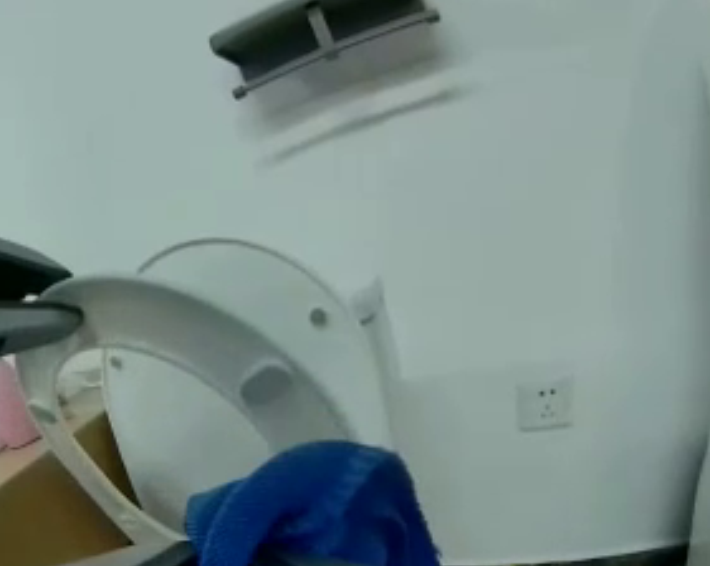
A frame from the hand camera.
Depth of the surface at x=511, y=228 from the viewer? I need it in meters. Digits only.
0.574
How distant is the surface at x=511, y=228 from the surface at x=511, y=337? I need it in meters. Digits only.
0.161
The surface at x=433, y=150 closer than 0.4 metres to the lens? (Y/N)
N
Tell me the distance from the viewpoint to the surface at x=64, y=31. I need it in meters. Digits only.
0.598
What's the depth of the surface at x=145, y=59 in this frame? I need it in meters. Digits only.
0.593
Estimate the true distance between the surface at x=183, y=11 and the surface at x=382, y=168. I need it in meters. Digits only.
0.441
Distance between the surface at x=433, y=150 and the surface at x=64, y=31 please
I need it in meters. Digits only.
0.768
